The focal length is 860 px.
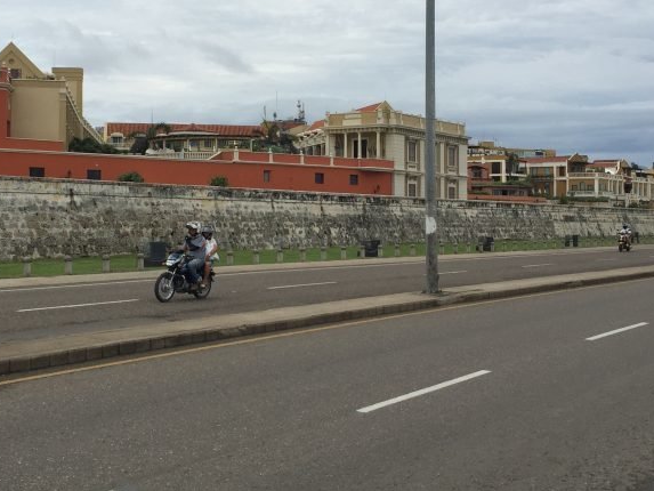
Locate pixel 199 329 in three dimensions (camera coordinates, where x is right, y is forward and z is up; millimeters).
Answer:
(-1909, 12712, -1250)

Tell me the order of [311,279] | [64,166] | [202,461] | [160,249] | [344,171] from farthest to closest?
[344,171] > [64,166] > [160,249] > [311,279] > [202,461]

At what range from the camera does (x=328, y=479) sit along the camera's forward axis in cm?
616

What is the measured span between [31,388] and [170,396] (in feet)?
5.19

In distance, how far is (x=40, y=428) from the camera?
7279mm

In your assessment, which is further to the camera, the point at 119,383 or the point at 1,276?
the point at 1,276

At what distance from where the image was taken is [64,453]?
21.4ft

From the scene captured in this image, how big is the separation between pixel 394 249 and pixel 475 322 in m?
35.4

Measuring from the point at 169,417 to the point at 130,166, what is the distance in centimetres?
4804

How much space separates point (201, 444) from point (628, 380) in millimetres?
5677

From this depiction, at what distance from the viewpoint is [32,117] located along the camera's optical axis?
200 feet

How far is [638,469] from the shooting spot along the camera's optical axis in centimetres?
682

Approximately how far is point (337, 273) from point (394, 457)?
839 inches

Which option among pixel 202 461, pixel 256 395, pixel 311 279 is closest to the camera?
pixel 202 461

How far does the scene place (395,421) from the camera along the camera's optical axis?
26.0 ft

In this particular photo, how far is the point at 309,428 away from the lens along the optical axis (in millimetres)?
7530

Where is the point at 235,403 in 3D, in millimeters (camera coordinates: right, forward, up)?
(-901, 8420, -1550)

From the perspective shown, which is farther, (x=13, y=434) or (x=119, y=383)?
(x=119, y=383)

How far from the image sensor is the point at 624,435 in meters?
7.82

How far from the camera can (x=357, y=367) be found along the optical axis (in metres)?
10.7

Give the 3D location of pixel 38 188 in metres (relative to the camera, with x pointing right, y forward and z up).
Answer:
(-12.83, 37.17, 2.50)

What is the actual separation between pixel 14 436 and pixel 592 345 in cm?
886

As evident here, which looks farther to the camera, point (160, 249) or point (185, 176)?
point (185, 176)
